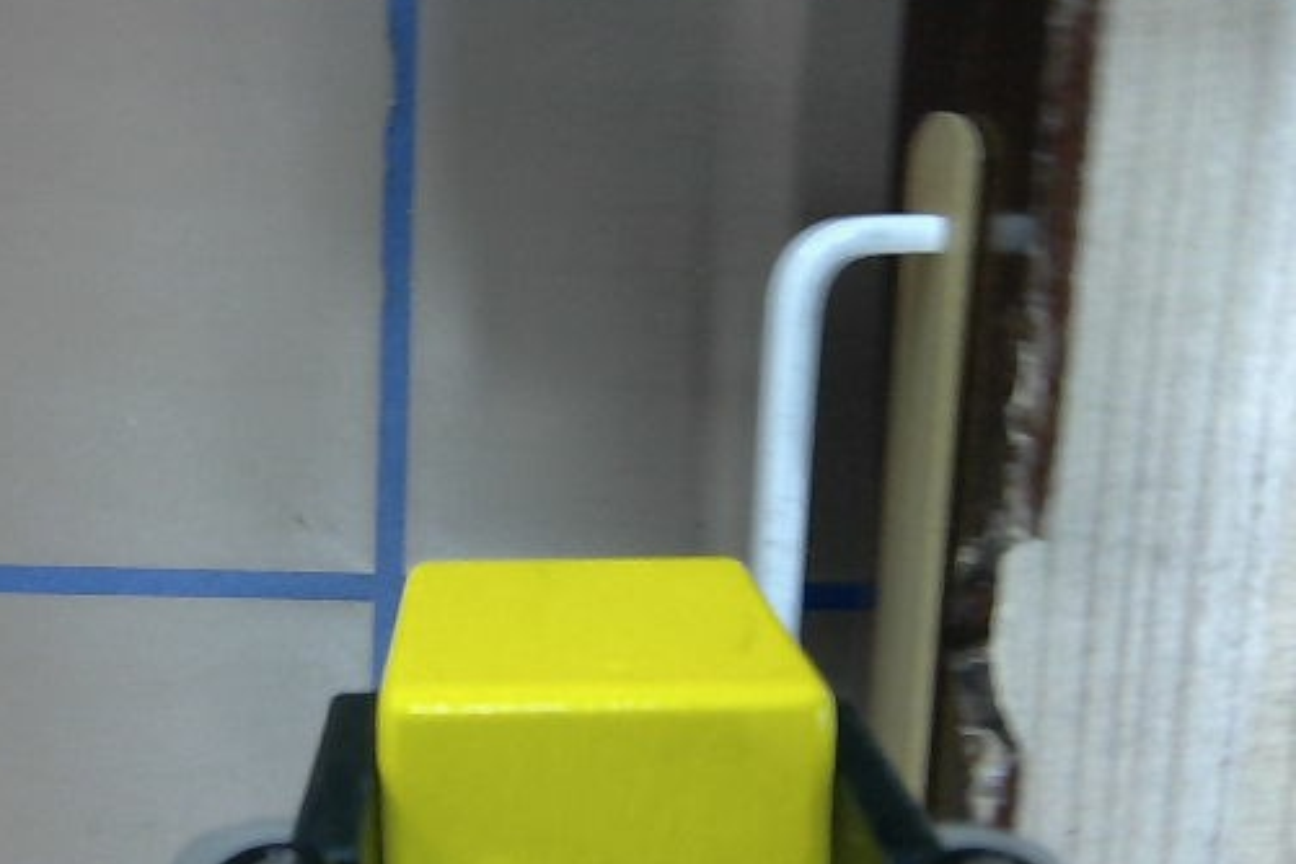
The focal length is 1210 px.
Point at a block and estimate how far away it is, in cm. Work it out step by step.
Location: (609, 730)
Endpoints: (381, 777), (831, 777)
Span in the image = 831 - 381 = 450 px
True span ~ 4.9 cm
Distance = focal length * true span / span in the image = 1210 * 4.9 / 450 = 13.2 cm
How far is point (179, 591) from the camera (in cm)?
42.7
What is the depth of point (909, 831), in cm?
11.6
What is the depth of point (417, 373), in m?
0.41
